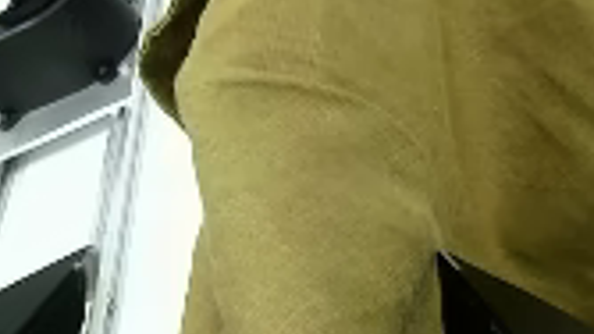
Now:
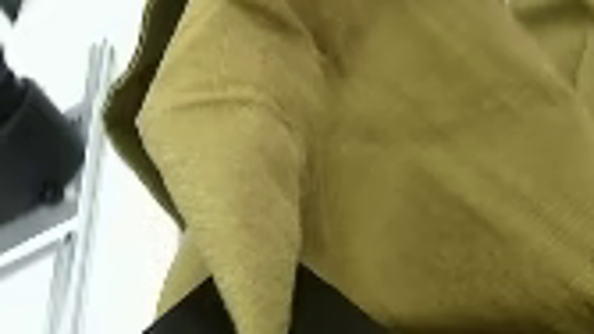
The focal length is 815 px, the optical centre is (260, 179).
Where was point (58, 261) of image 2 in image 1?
[111, 134]
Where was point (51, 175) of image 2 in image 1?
[105, 52]
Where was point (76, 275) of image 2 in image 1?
[129, 148]
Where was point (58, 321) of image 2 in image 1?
[110, 195]
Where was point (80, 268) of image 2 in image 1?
[133, 141]
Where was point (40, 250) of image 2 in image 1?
[94, 123]
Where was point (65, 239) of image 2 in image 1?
[118, 114]
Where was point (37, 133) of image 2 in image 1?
[92, 6]
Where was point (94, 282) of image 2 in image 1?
[146, 159]
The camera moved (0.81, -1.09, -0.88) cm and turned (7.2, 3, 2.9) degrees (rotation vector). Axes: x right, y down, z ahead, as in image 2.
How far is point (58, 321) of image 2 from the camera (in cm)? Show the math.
In image 1: (110, 195)
Lens distortion: small
Without the rotation = (110, 195) rotated by (-7.2, -3, -2.9) degrees = (67, 308)
Disparity in y = 308 − 321 = -13 px
Pixels from centre = 308 − 179 = 129 px
Depth = (focal length × move down − pixels from centre × move ahead) / disparity = (815 × (-1.09) − 129 × (-0.88)) / (-13) = (-888.35 − (-113.52)) / (-13) = -774.83 / (-13) = 59.6 cm
